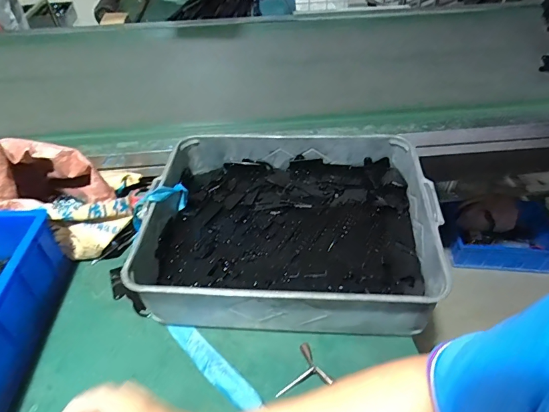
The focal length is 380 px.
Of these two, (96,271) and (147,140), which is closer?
(96,271)

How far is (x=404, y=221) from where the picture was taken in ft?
2.408

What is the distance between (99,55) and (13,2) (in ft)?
3.487

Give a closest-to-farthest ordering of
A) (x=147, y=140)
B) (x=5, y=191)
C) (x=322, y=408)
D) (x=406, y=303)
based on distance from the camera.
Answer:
(x=322, y=408)
(x=406, y=303)
(x=5, y=191)
(x=147, y=140)

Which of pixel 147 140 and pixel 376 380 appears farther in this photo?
pixel 147 140

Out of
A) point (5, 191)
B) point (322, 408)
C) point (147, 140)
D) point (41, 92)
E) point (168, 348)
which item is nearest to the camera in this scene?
point (322, 408)

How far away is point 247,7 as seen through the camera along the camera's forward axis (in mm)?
1520

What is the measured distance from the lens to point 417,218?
68.9cm

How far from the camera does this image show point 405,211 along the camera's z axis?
2.440 feet

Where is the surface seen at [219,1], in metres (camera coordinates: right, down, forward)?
(-0.218, -0.812, 1.530)

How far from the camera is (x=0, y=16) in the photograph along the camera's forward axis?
74.76 inches

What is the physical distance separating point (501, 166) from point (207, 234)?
75.9cm

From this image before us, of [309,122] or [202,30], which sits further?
[202,30]

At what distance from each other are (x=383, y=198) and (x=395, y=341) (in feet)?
0.904

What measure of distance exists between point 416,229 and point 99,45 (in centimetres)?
117.6

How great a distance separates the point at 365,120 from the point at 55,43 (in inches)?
40.83

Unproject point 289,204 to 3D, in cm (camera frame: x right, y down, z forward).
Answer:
(3.0, -0.2, 78.1)

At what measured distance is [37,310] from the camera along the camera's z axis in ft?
2.123

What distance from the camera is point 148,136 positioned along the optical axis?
2.893 ft

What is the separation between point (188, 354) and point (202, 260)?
0.537 ft

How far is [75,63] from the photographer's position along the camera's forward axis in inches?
50.64

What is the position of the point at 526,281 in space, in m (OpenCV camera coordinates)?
(0.894, 0.269, 1.365)

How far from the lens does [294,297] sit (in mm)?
555
